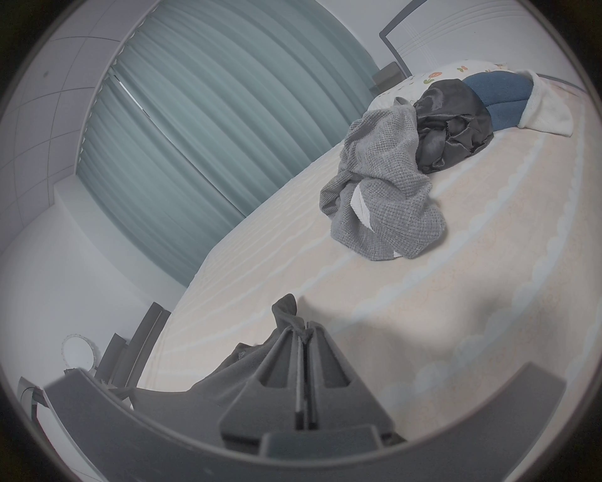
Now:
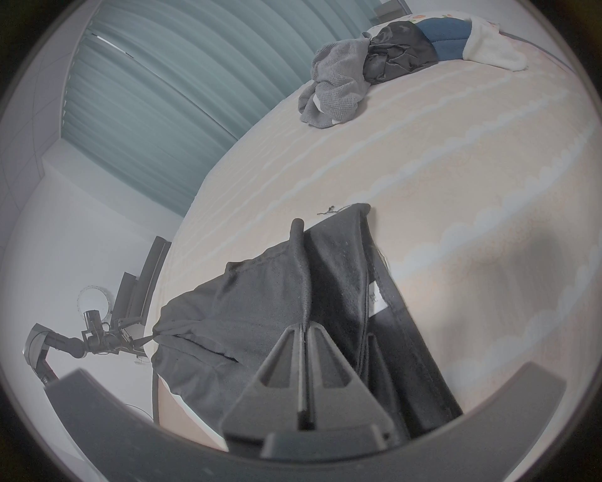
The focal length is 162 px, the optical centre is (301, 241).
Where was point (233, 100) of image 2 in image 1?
[242, 176]
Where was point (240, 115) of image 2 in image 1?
[249, 192]
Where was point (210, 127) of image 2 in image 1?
[218, 201]
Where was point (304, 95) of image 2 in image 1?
[329, 188]
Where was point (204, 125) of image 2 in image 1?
[213, 199]
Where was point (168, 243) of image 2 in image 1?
[166, 312]
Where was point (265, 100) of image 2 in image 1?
[274, 179]
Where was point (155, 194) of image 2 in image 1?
[159, 258]
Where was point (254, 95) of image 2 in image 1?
[263, 173]
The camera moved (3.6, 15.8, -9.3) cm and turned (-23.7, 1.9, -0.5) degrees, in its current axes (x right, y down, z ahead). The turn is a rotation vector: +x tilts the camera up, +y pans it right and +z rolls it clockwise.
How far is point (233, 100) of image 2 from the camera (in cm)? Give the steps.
Match in image 1: (242, 176)
Lens distortion: too large to triangulate
Depth ~ 104.2 cm
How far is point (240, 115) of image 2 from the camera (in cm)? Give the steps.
Match in image 1: (249, 192)
Lens distortion: too large to triangulate
Depth ~ 115.8 cm
